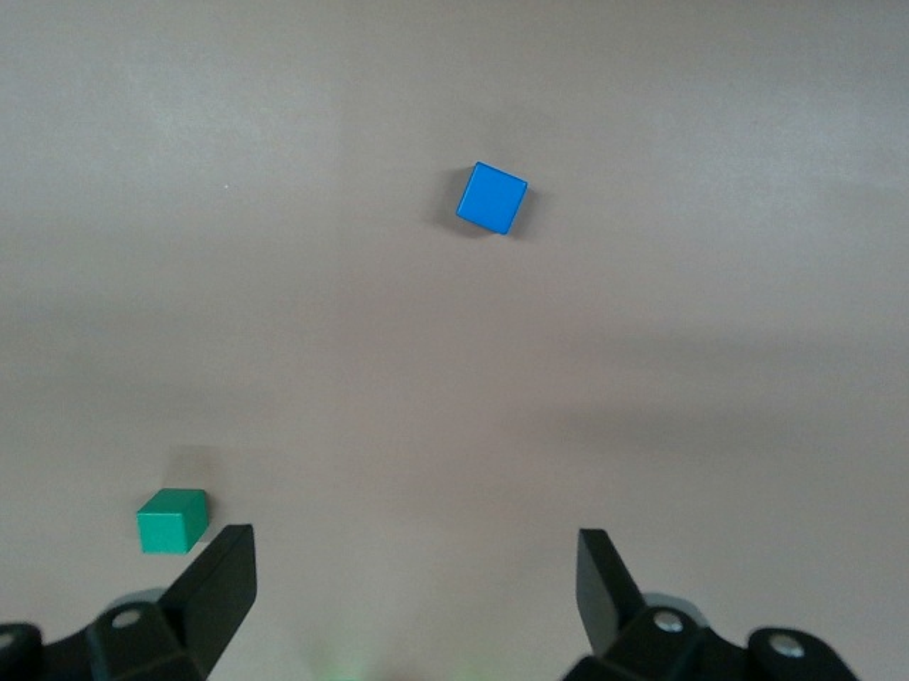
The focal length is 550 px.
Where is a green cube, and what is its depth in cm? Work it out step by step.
Location: (172, 518)
Edges: (172, 488), (172, 552)
Size in pixels = 552 − 488 = 64 px
True size ≈ 6.8 cm
Distance = focal length × true size ÷ size in pixels = 550 × 6.8 ÷ 64 = 58.4 cm
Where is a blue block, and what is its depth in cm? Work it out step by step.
Location: (493, 192)
Edges: (480, 226), (503, 172)
Size in pixels = √((503 − 480)² + (226 − 172)²) = 59 px
True size ≈ 5.0 cm
Distance = focal length × true size ÷ size in pixels = 550 × 5.0 ÷ 59 = 46.6 cm
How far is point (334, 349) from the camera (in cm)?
56.9
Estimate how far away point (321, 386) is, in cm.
57.8
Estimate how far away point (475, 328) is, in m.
0.564
